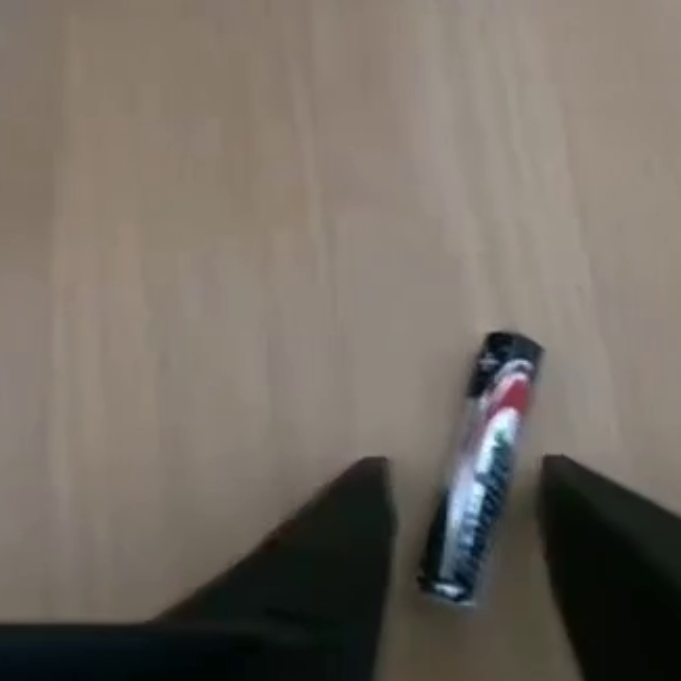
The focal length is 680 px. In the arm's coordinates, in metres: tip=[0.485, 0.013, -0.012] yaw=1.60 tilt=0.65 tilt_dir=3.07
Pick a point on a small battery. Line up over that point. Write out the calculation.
Small battery: pixel (501, 388)
Where the gripper would land: (466, 480)
Offset right in the picture ≈ 0.003 m
Offset up in the picture ≈ 0.013 m
Picture right, in the arm's axes = (cos(yaw), sin(yaw)) = (cos(1.60), sin(1.60)) = (-0.029, 1.000)
Picture up, in the arm's axes = (-sin(yaw), cos(yaw)) = (-1.000, -0.029)
Move = offset right · picture right + offset up · picture up = 0.003 · (-0.029, 1.000) + 0.013 · (-1.000, -0.029) = (-0.013, 0.003) m
Goal = tip + move = (0.485, 0.013) + (-0.013, 0.003) = (0.472, 0.016) m
Distance to move = √((-0.013)² + 0.003²) = 0.013 m
Lined up to begin with (within 0.02 m)? 0.013 < 0.02, so yes
